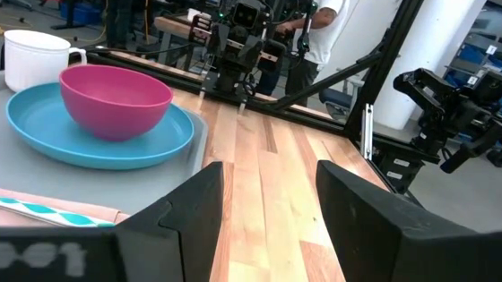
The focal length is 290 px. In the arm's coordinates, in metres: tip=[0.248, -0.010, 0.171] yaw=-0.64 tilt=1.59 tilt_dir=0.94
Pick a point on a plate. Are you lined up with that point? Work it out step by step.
Plate: at (40, 120)
Where the gripper would land if lowered vertically: below the picture
Error right in the picture ≈ -0.277 m
Error up in the picture ≈ 0.304 m
Picture right, in the arm's axes = (cos(yaw), sin(yaw)) = (cos(-0.64), sin(-0.64)) = (0.802, -0.597)
Picture up, in the arm's axes = (-sin(yaw), cos(yaw)) = (0.597, 0.802)
Move = error right · picture right + error up · picture up = -0.277 · (0.802, -0.597) + 0.304 · (0.597, 0.802) = (-0.041, 0.409) m
Target = tip + move = (0.248, -0.010) + (-0.041, 0.409) = (0.207, 0.399) m
Length of the move = √((-0.041)² + 0.409²) = 0.411 m
Lined up (within 0.02 m)? 0.411 ≥ 0.02, so no
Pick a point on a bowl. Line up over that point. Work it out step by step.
Bowl: at (124, 115)
Where the gripper would land if lowered vertically: below the picture
Error right in the picture ≈ -0.147 m
Error up in the picture ≈ 0.265 m
Picture right, in the arm's axes = (cos(yaw), sin(yaw)) = (cos(-0.64), sin(-0.64)) = (0.802, -0.597)
Picture up, in the arm's axes = (-sin(yaw), cos(yaw)) = (0.597, 0.802)
Move = error right · picture right + error up · picture up = -0.147 · (0.802, -0.597) + 0.265 · (0.597, 0.802) = (0.040, 0.300) m
Target = tip + move = (0.248, -0.010) + (0.040, 0.300) = (0.288, 0.290) m
Length of the move = √(0.040² + 0.300²) = 0.303 m
Already lined up (within 0.02 m)? 0.303 ≥ 0.02, so no
